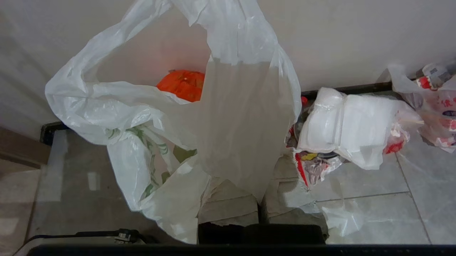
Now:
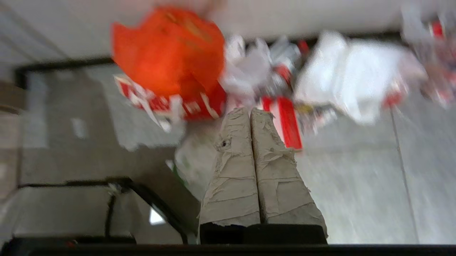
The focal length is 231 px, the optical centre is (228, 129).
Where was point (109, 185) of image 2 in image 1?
[120, 234]
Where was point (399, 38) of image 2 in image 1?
[392, 93]
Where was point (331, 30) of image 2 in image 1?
[328, 87]
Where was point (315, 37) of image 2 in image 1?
[313, 94]
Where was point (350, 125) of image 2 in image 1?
[357, 174]
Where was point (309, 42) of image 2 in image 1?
[308, 97]
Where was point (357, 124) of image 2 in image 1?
[365, 172]
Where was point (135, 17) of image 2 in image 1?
[154, 81]
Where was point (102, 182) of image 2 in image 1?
[114, 232]
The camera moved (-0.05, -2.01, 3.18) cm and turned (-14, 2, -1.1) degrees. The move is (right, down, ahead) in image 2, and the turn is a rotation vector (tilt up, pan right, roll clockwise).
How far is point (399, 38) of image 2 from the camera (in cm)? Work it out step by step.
Same point in image 1: (392, 93)
Lens distortion: small
With the camera's turn undone = (392, 93) rotated by (14, -2, 1.1) degrees = (392, 37)
Disparity in x = 392 - 399 = -7 px, too small to triangulate
Depth ≈ 77.5 cm
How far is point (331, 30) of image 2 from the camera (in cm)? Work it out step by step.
Same point in image 1: (328, 87)
Lens distortion: small
With the camera's turn undone = (328, 87) rotated by (14, -2, 1.1) degrees = (327, 28)
Disparity in x = 327 - 331 = -4 px, too small to triangulate
Depth ≈ 71.9 cm
